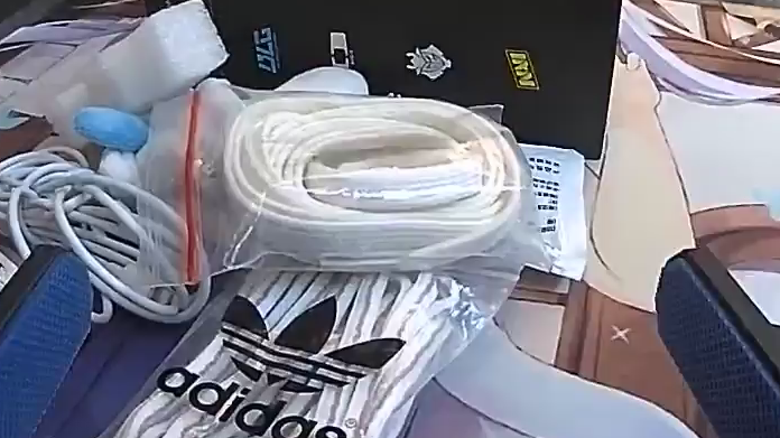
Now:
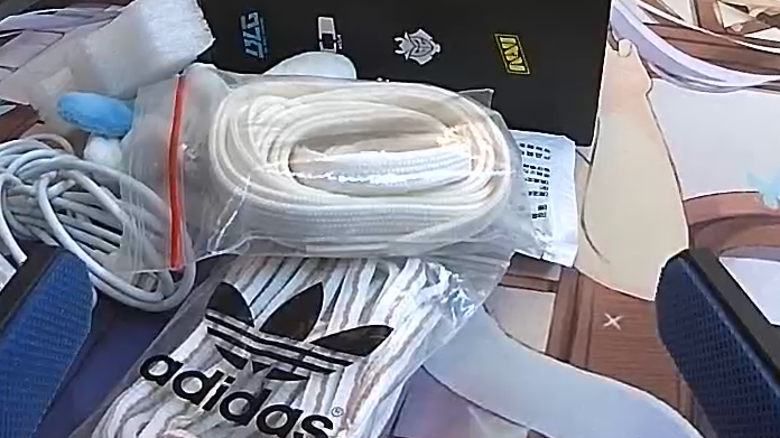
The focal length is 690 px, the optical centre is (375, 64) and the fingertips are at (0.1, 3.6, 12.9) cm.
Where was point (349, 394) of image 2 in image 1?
[362, 406]
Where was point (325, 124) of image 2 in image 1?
[339, 141]
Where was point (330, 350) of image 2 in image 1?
[343, 362]
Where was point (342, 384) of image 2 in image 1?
[355, 396]
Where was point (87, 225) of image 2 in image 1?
[103, 239]
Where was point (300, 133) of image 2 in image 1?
[315, 150]
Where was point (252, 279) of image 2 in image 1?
[266, 293]
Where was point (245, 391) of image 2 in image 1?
[260, 403]
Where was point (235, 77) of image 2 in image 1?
[249, 93]
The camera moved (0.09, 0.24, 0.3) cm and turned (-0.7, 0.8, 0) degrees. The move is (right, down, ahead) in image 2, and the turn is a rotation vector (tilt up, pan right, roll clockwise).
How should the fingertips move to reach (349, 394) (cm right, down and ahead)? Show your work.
Same point in image 1: (362, 406)
Lens distortion: too large to triangulate
Depth ≈ 13.1 cm
Right of the camera ≈ -0.5 cm
Down from the camera ≈ 6.8 cm
Offset = (right, down, depth) - fingertips = (-0.5, 6.8, 13.1) - (0.1, 3.6, 12.9) = (-0.6, 3.2, 0.2) cm
Between the fingers? no
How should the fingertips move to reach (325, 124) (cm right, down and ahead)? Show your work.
Same point in image 1: (339, 141)
Lens distortion: small
Without the rotation = (339, 141) rotated by (0.7, -0.8, 0) degrees = (329, 133)
Shift in y = 133 - 124 = 9 px, too small to triangulate
Depth ≈ 18.3 cm
Right of the camera = (x - centre x) * depth / focal length = (325 - 375) * 18.3 / 690 = -1.3 cm
Down from the camera = (y - centre y) * depth / focal length = (124 - 64) * 18.3 / 690 = 1.6 cm
Offset = (right, down, depth) - fingertips = (-1.3, 1.6, 18.3) - (0.1, 3.6, 12.9) = (-1.4, -2.0, 5.4) cm
Between the fingers? no
